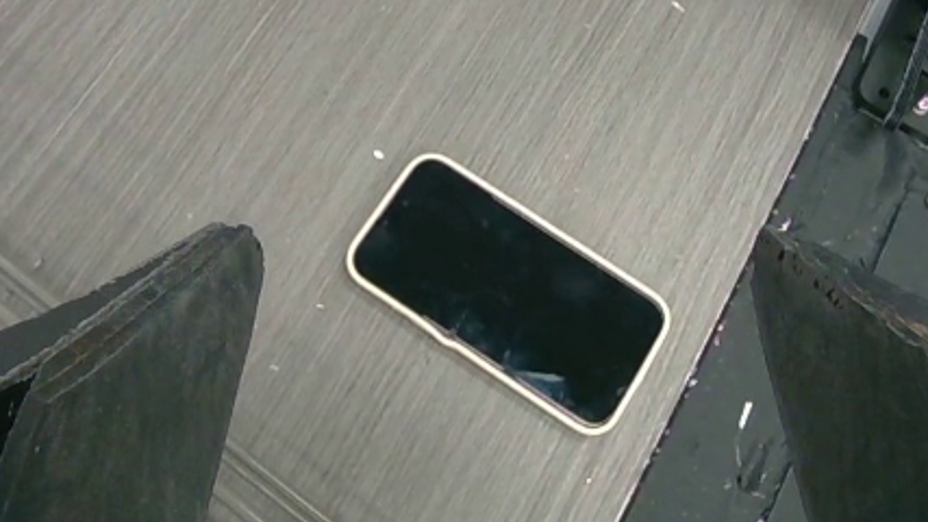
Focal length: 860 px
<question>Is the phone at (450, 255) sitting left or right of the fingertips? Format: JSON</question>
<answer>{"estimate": "left"}</answer>
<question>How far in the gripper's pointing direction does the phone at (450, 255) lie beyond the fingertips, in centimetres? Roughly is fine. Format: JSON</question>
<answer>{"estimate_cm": 14}</answer>
